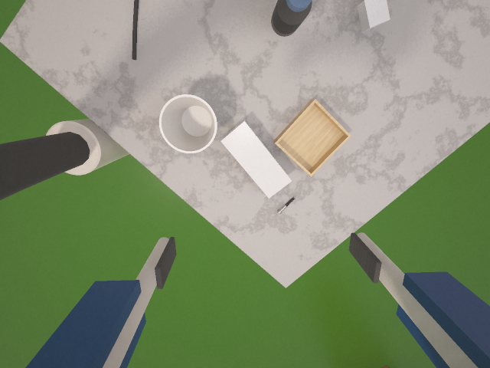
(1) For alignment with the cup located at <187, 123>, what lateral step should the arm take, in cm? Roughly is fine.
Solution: left: 10 cm
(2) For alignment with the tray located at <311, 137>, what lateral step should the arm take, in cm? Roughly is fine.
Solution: right: 11 cm
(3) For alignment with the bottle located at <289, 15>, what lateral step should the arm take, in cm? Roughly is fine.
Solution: right: 5 cm
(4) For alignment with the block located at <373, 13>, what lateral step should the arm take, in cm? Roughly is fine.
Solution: right: 18 cm
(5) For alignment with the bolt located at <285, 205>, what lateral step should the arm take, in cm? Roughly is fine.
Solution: right: 7 cm
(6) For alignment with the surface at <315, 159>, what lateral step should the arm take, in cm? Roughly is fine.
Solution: right: 12 cm
